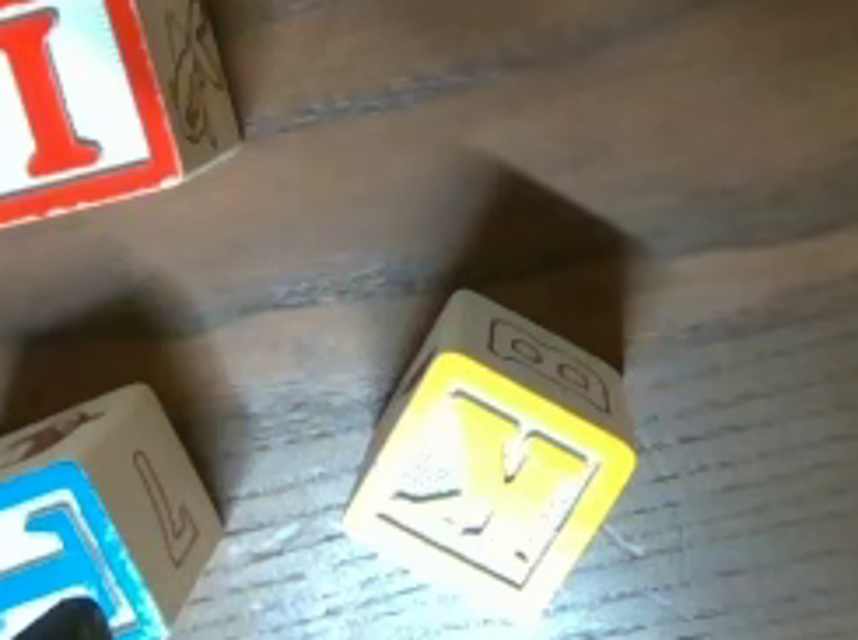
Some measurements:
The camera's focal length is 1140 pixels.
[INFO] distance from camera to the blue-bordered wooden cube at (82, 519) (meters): 0.155
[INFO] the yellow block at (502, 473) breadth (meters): 0.030
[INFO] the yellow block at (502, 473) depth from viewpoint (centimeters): 15.1
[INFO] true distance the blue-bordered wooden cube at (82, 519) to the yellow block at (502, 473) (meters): 0.058
